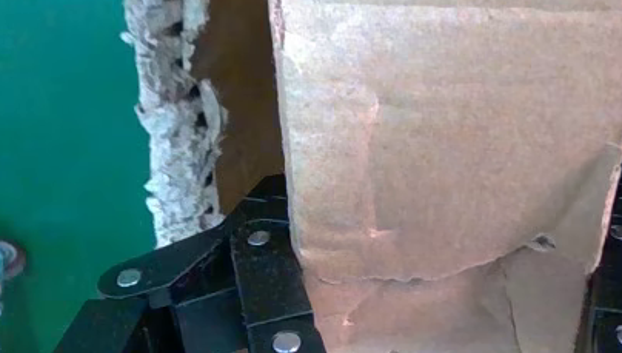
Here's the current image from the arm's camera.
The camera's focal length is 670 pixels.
Operator: in the picture how much farther away the spot at pixel (123,230) is than the spot at pixel (254,22)
[cm]
Robot: 122.9 centimetres
Operator: Is the spot at pixel (56,63) nearer the camera than the ragged wall at (168,65), or is it the reverse?
Robot: The ragged wall at (168,65)
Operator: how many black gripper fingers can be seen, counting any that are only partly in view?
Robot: there are two, one on the left and one at the right edge.
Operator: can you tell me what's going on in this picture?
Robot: it's a close-up of a torn brown cardboard box on a green surface, with black gripper fingers around one of its flaps.
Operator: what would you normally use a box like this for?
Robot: it's normally used for packing, storing or shipping things.
